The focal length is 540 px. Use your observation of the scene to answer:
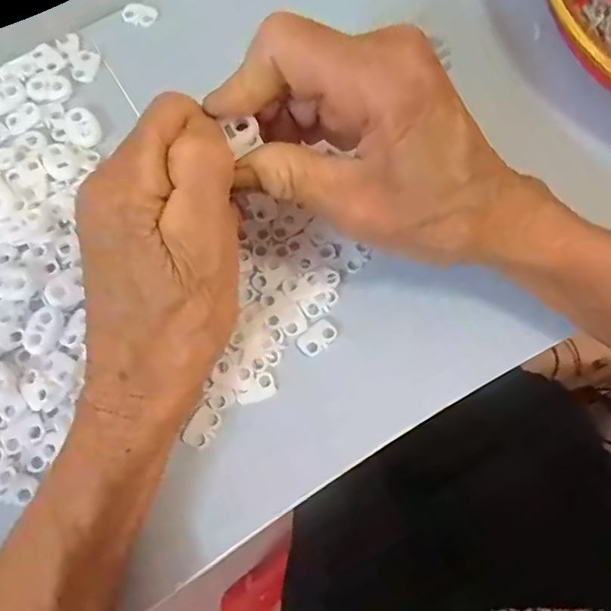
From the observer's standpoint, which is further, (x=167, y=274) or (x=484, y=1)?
(x=484, y=1)

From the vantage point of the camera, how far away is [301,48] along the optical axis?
17.4 centimetres

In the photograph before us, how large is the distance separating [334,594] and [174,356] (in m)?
0.27

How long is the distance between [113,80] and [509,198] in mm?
212

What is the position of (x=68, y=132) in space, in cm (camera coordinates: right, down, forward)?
(-11.9, -8.7, 27.0)

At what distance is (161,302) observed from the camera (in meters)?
0.18

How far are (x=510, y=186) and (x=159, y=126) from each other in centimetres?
12.9

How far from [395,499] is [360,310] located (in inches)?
8.66

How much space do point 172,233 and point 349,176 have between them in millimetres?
68

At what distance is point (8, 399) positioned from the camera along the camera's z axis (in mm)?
233

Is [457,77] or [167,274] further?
[457,77]

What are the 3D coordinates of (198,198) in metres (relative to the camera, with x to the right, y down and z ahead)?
(-0.035, -0.035, 0.177)

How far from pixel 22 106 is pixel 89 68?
4.0cm

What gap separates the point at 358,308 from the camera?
0.836 ft

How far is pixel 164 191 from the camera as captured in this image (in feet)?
0.60

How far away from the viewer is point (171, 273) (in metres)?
0.17

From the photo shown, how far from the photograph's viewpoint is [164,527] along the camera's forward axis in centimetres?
23.1

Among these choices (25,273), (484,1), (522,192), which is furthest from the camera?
(484,1)

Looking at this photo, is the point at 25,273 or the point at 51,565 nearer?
the point at 51,565

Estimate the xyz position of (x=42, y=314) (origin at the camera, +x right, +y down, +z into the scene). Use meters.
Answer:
(-0.118, 0.004, 0.241)

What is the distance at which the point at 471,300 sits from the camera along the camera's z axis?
0.26 metres

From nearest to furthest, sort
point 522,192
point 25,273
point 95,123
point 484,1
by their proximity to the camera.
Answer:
point 522,192 → point 25,273 → point 95,123 → point 484,1

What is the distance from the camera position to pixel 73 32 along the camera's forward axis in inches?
11.32
